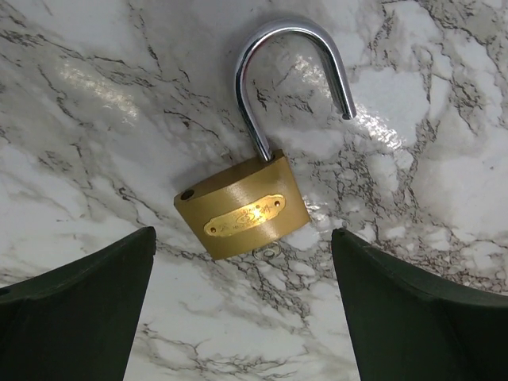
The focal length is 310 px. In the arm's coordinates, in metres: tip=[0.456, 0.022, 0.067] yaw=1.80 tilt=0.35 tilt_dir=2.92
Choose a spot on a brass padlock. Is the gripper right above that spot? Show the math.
Brass padlock: at (246, 206)
Going straight down, the gripper lands at: (237, 205)
Offset right in the image ≈ 0.005 m
Offset up in the image ≈ -0.001 m
Image right, in the arm's axes = (cos(yaw), sin(yaw)) = (cos(1.80), sin(1.80)) = (-0.227, 0.974)
Image up, in the arm's axes = (-sin(yaw), cos(yaw)) = (-0.974, -0.227)
Move = offset right × image right + offset up × image up = 0.005 × (-0.227, 0.974) + (-0.001) × (-0.974, -0.227) = (0.000, 0.005) m
Target = tip + move = (0.456, 0.022) + (0.000, 0.005) = (0.456, 0.027) m
Length of the move = √(0.000² + 0.005²) = 0.005 m
Lined up (within 0.02 m)? 0.005 < 0.02, so yes
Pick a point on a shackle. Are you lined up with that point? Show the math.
Shackle: at (300, 27)
Going straight down, the gripper lands at: (237, 205)
Offset right in the image ≈ 0.033 m
Offset up in the image ≈ 0.085 m
Image right, in the arm's axes = (cos(yaw), sin(yaw)) = (cos(1.80), sin(1.80)) = (-0.227, 0.974)
Image up, in the arm's axes = (-sin(yaw), cos(yaw)) = (-0.974, -0.227)
Move = offset right × image right + offset up × image up = 0.033 × (-0.227, 0.974) + 0.085 × (-0.974, -0.227) = (-0.090, 0.013) m
Target = tip + move = (0.456, 0.022) + (-0.090, 0.013) = (0.366, 0.035) m
Length of the move = √((-0.090)² + 0.013²) = 0.091 m
Lined up (within 0.02 m)? 0.091 ≥ 0.02, so no
